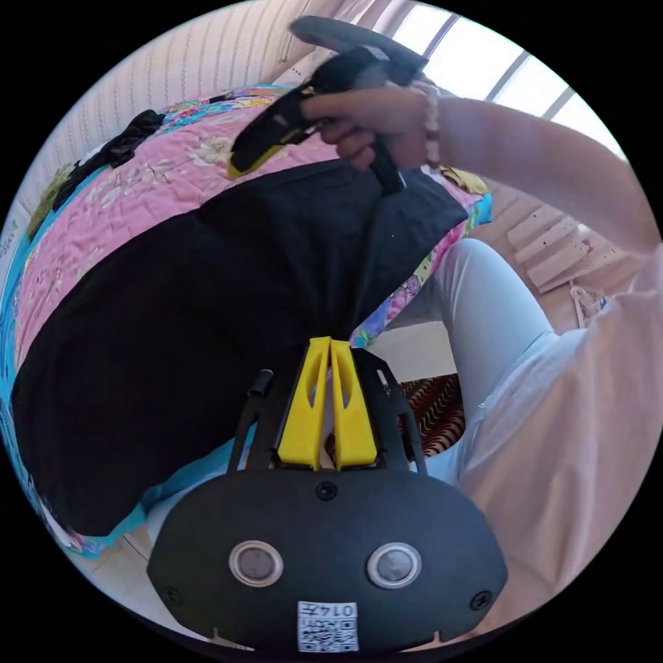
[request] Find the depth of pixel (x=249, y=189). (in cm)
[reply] 22.2
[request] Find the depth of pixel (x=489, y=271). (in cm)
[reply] 28.8
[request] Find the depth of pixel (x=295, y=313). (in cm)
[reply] 20.5
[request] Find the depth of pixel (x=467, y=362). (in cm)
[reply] 26.6
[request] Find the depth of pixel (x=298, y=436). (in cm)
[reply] 6.6
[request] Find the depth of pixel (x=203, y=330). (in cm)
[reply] 17.4
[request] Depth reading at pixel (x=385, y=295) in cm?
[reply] 26.1
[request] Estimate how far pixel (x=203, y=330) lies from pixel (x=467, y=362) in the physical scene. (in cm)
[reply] 36.2
